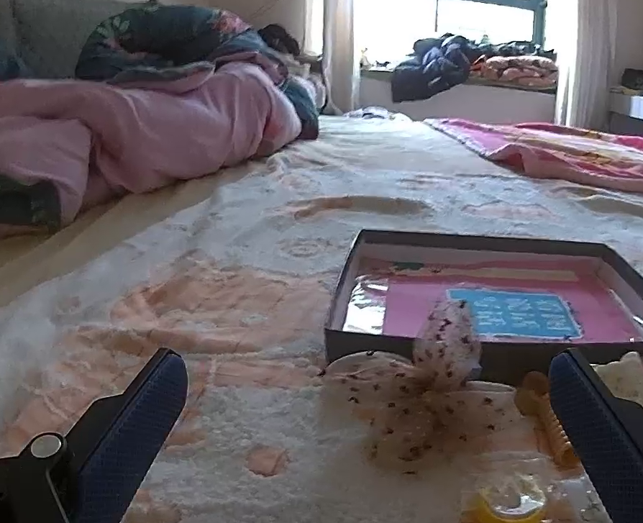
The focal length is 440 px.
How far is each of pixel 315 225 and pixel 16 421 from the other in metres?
0.479

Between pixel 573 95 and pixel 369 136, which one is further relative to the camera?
pixel 573 95

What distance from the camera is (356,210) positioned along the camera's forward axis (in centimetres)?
69.3

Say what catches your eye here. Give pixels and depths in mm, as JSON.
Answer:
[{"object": "tray", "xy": [510, 348], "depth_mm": 283}]

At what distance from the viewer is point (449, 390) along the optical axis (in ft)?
0.796

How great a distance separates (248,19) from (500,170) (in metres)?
2.483

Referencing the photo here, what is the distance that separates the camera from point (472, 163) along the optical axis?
3.322 feet

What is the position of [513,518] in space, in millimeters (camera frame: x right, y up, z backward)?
(91, -130, -179)

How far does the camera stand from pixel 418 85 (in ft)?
9.032

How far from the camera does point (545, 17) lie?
9.536 ft

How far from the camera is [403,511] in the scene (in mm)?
200

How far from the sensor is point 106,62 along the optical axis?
3.279 ft

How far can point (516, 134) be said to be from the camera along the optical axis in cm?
143.2

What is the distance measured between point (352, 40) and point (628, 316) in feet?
8.629

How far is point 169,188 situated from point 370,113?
6.593 feet

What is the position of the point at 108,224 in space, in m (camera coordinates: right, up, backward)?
(-0.327, 0.051, -0.622)

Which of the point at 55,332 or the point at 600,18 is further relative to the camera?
the point at 600,18

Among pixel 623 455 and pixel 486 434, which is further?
pixel 486 434
